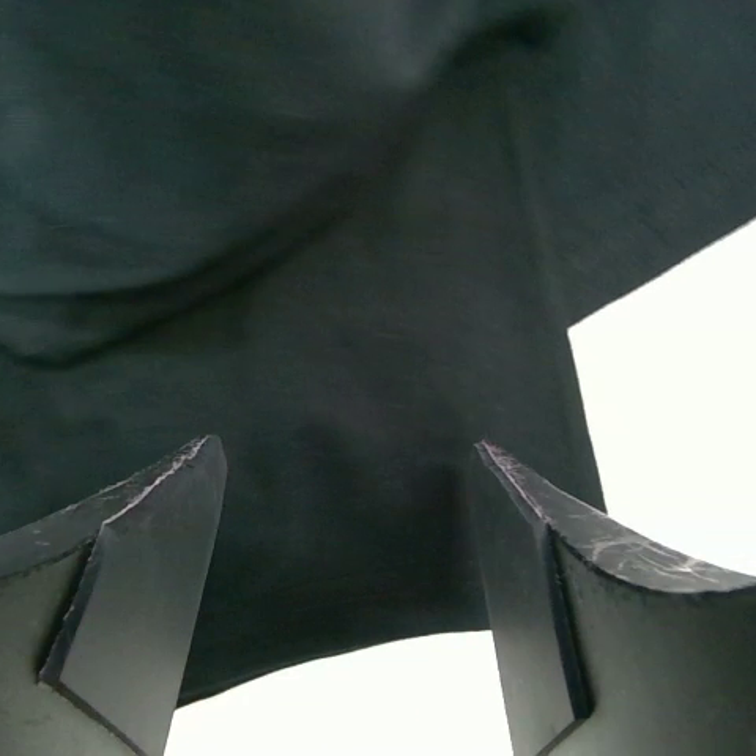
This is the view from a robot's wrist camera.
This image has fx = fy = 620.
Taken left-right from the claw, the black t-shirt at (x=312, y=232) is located 0.009 meters left.
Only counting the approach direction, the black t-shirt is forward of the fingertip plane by 0.051 meters.
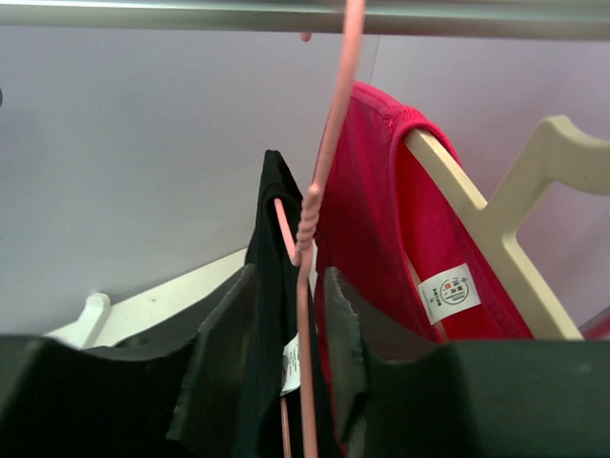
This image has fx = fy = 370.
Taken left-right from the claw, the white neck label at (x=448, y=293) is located 0.085 meters right.
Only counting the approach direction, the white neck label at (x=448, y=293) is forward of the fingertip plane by 0.023 meters.
